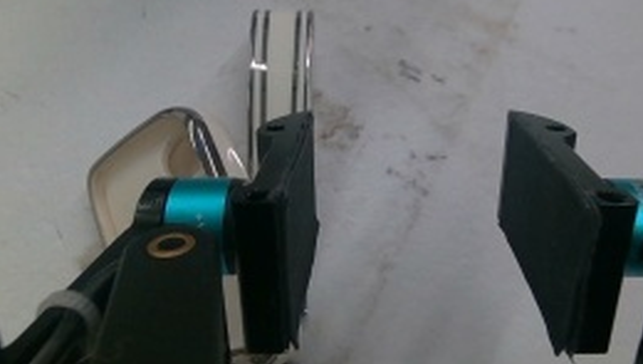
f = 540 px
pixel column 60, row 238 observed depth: 0.151 meters.
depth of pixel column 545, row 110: 0.165 meters.
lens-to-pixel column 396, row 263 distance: 0.148 meters.
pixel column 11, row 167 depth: 0.159 meters.
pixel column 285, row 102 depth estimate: 0.145 meters.
